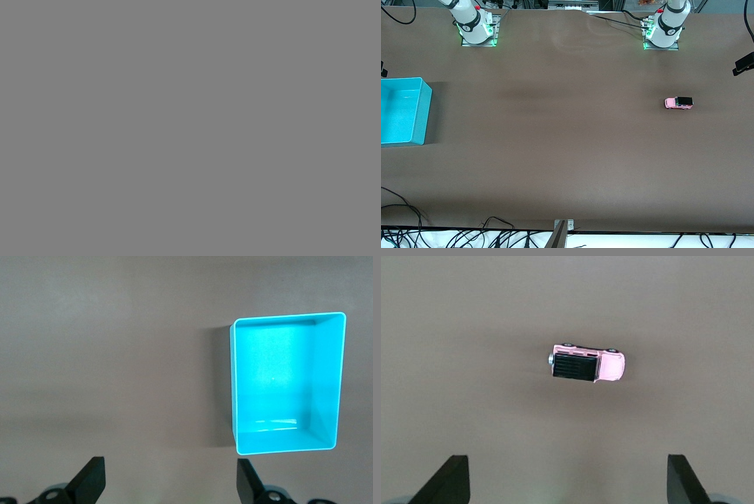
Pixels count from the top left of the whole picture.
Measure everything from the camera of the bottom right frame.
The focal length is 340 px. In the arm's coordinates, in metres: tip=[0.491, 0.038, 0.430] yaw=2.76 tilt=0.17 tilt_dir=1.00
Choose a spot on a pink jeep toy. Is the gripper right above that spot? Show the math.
Pink jeep toy: at (588, 365)
Where the gripper would land: (592, 307)
Error right in the picture ≈ -0.007 m
Error up in the picture ≈ -0.089 m
Picture right, in the arm's axes = (cos(yaw), sin(yaw)) = (cos(2.76), sin(2.76)) = (-0.928, 0.372)
Picture up, in the arm's axes = (-sin(yaw), cos(yaw)) = (-0.372, -0.928)
Move = error right * picture right + error up * picture up = -0.007 * (-0.928, 0.372) + (-0.089) * (-0.372, -0.928) = (0.040, 0.080) m
Target = tip + move = (0.491, 0.038) + (0.040, 0.080) = (0.531, 0.118) m
Distance to move = sqrt(0.040^2 + 0.080^2) = 0.089 m
Lined up (within 0.02 m)? 0.089 >= 0.02, so no
